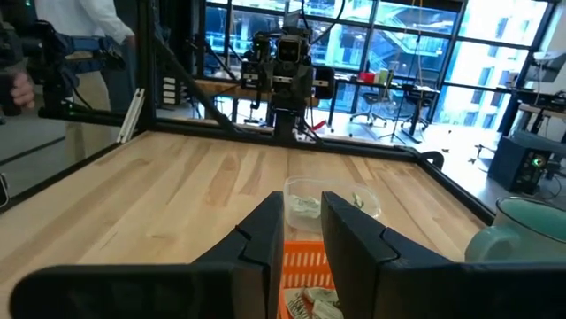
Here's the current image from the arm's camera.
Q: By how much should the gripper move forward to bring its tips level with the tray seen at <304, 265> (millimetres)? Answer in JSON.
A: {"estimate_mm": 148}
